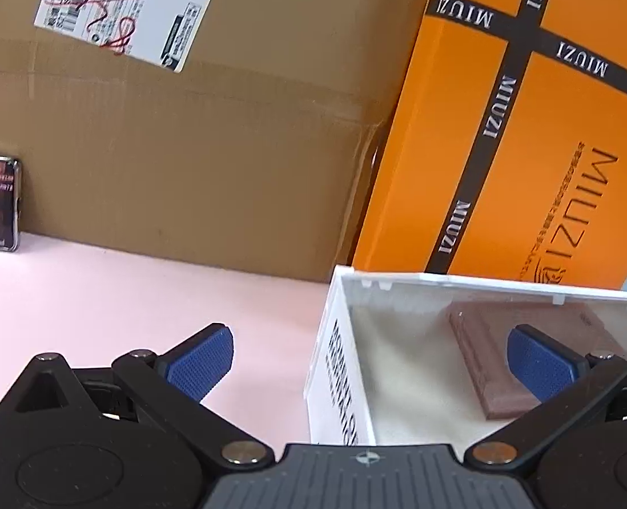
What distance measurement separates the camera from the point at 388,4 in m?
0.238

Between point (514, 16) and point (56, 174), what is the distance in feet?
1.110

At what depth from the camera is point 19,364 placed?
0.713ft

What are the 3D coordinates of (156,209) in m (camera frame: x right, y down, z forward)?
(-0.123, -0.033, 0.316)

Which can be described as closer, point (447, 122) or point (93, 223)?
point (447, 122)

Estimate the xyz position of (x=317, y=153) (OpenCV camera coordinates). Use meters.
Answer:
(0.002, -0.070, 0.294)

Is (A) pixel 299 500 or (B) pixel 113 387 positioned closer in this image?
(A) pixel 299 500

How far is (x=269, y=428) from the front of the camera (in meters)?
0.230

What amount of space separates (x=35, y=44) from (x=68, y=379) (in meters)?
0.280

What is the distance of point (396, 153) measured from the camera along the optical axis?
0.236 m

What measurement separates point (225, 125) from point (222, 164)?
0.095 ft

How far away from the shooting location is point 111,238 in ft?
1.085

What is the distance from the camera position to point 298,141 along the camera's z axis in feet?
0.947

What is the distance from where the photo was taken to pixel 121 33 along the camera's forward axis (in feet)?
0.792

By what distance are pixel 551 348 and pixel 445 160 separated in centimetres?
14.5

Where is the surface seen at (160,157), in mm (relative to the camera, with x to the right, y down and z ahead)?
(-113, -69, 292)

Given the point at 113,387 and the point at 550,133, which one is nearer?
the point at 113,387

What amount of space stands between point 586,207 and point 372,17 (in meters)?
0.187

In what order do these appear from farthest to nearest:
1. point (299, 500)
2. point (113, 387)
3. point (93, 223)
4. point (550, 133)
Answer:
point (93, 223), point (550, 133), point (113, 387), point (299, 500)

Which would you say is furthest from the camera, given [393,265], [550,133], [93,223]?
[93,223]

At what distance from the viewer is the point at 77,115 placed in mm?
270

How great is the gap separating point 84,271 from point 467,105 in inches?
11.80

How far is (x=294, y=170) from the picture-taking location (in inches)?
11.87
